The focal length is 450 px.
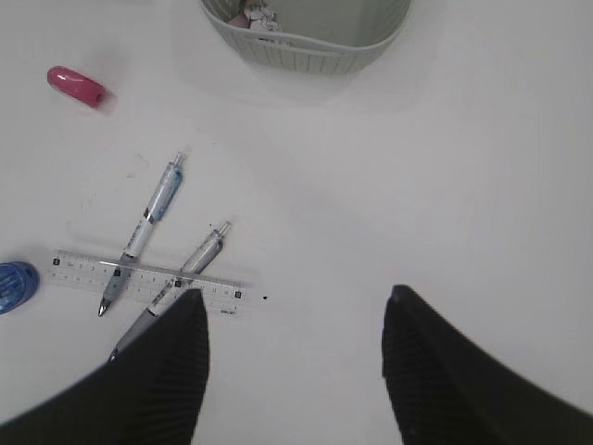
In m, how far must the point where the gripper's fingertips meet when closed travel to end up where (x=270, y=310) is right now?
0.27

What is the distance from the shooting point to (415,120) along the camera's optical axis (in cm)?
39.5

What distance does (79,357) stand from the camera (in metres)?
0.38

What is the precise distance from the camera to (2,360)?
0.38 meters

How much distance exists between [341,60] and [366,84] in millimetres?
71

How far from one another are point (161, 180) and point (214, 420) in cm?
20.5

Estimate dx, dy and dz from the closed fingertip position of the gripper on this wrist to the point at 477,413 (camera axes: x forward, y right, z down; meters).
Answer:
(-0.055, 0.027, 0.005)

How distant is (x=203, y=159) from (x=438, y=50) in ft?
0.74

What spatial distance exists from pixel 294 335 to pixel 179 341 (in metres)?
0.31

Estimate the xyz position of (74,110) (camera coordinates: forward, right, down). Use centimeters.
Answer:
(39.4, -19.2, -8.1)

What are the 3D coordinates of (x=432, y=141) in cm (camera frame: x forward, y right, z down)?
(39.4, 11.6, -5.5)

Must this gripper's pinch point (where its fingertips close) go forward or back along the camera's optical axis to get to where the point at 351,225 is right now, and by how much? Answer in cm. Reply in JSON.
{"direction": "forward", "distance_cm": 26.9}

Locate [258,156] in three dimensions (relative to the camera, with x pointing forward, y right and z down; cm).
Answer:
(39.3, -3.5, -4.3)

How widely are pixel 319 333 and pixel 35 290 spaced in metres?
0.24

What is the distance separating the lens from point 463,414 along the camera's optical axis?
0.07 meters

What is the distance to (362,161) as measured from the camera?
1.290ft

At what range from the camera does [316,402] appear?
0.38m

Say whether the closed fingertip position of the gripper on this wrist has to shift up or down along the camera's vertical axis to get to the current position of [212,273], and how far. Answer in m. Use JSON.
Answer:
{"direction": "down", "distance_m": 0.032}

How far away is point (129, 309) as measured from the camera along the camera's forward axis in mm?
385

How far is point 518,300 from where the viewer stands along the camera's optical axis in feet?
1.27

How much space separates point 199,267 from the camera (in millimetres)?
380

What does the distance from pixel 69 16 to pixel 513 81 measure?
15.31 inches
